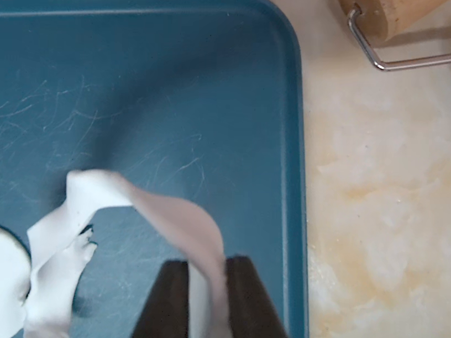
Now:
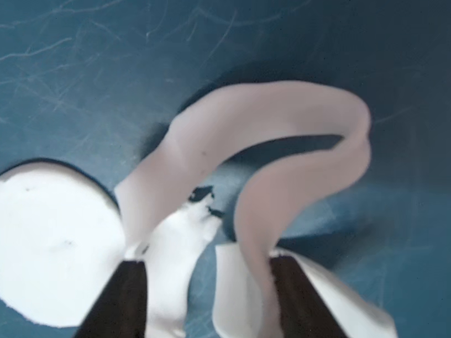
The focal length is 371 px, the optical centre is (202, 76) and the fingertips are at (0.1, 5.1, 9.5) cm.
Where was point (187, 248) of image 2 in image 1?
[72, 267]
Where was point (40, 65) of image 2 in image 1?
out of view
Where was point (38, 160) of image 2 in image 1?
out of view
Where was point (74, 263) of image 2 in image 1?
out of view
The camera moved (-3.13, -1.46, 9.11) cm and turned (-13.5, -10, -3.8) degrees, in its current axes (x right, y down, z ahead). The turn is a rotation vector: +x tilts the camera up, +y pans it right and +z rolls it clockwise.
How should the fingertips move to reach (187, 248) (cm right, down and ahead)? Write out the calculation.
In image 1: (72, 267)
Lens distortion: small
With the camera's turn undone = (72, 267) rotated by (13.5, 10, 3.8) degrees = (141, 155)
Disparity in y = 155 − 248 = -93 px
Pixels from centre = 155 − 76 = 79 px
Depth = (focal length × move down − pixels from centre × move ahead) ÷ disparity = (371 × (-1.46) − 79 × 9.11) ÷ (-93) = (-541.66 − 719.69) ÷ (-93) = -1261.35 ÷ (-93) = 13.6 cm
Right of the camera ≈ -0.5 cm
Down from the camera ≈ 5.8 cm
From the fingertips = (right, down, depth) − fingertips = (-0.5, 5.8, 13.6) − (0.1, 5.1, 9.5) = (-0.6, 0.7, 4.1) cm
Is that point where the fingertips would close? no
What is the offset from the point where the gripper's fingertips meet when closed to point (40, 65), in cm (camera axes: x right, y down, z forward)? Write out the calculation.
In image 1: out of view, so can't triangulate
Depth by eye ≈ 12.8 cm
Right of the camera = (x − centre x) × depth ÷ focal length = (40 − 202) × 12.8 ÷ 371 = -5.6 cm
Down from the camera = (y − centre y) × depth ÷ focal length = (65 − 76) × 12.8 ÷ 371 = -0.4 cm
From the fingertips = (right, down, depth) − fingertips = (-5.6, -0.4, 12.8) − (0.1, 5.1, 9.5) = (-5.7, -5.5, 3.3) cm
Is that point where the fingertips would close? no
